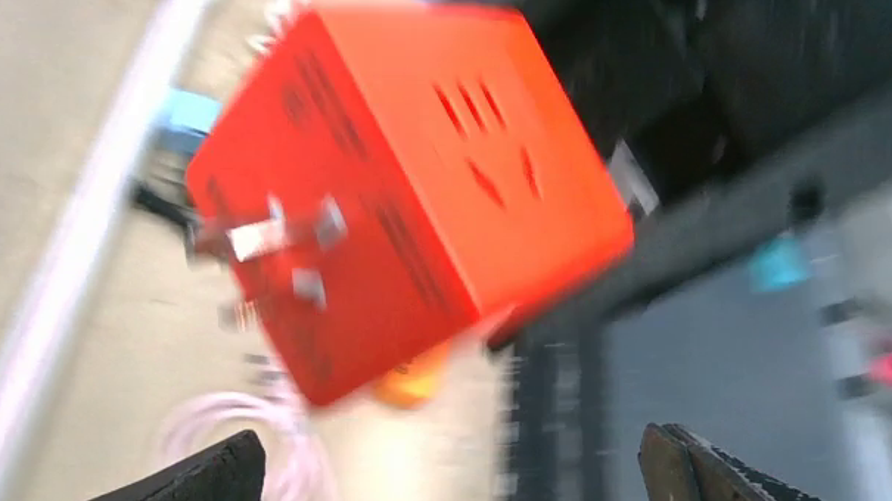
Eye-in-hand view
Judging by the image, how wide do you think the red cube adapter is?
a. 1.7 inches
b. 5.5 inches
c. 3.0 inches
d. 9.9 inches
c
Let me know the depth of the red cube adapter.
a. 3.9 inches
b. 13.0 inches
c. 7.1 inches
a
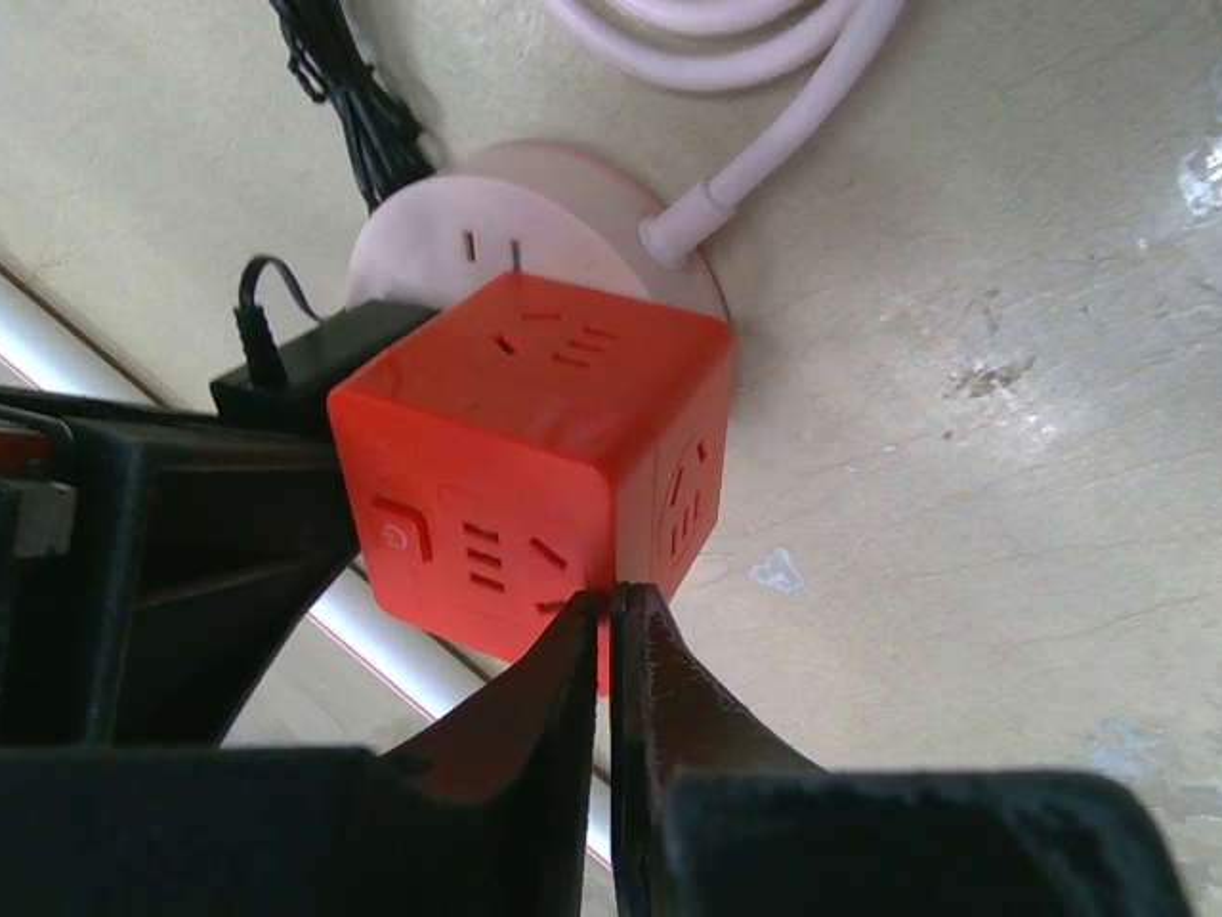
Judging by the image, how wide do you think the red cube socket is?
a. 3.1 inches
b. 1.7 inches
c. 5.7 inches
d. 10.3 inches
a
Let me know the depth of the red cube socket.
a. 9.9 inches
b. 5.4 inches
b
